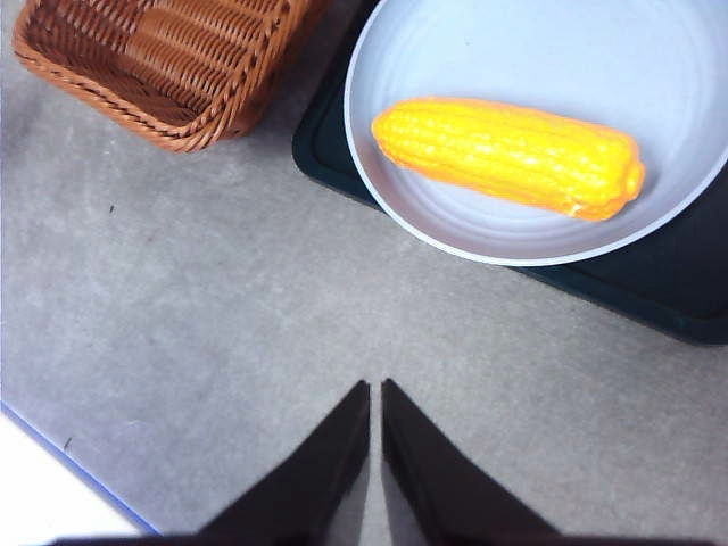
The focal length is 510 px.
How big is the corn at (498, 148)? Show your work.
True size ≈ 13.5 cm
Edges: (376, 118), (640, 184)
Apparent size = √((640 - 376)² + (184 - 118)²) = 272 px
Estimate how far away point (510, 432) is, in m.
0.256
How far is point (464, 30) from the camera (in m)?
0.305
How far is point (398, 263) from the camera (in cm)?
29.2
